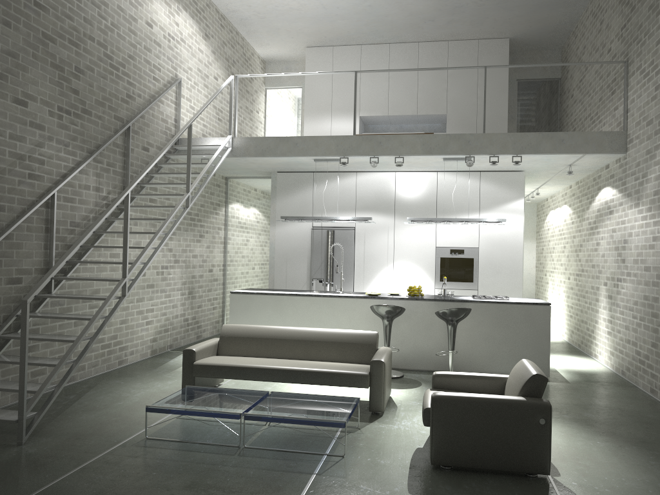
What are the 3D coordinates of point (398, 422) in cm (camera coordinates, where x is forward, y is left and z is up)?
(529, -63, -162)

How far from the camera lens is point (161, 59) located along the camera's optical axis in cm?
838

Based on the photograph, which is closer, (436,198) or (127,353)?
(127,353)

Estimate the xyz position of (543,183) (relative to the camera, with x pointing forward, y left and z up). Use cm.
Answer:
(1084, -405, 122)

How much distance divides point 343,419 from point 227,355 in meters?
2.35

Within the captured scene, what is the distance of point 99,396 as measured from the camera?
19.5 ft

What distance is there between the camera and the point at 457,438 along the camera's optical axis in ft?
13.4

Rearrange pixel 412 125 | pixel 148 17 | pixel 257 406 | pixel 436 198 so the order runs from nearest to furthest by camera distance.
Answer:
pixel 257 406 → pixel 148 17 → pixel 436 198 → pixel 412 125

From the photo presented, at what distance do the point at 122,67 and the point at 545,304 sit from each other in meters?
6.28

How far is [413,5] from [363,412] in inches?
297

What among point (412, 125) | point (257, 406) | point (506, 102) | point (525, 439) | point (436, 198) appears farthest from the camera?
point (412, 125)

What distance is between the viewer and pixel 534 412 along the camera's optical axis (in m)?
4.00

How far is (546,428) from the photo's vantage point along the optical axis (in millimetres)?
3983

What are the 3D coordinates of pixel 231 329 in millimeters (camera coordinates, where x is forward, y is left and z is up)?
(6510, 1127, -929)

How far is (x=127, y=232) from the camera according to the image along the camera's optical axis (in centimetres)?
586

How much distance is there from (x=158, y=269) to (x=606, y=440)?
619 cm

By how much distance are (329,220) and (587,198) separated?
4466 mm

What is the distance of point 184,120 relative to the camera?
9.15 metres

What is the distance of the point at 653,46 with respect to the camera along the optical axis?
6.77m

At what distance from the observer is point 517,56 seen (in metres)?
12.2

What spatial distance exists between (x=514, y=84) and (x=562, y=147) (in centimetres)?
495

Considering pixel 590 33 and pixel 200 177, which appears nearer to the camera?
pixel 200 177

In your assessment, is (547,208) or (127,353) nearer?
(127,353)
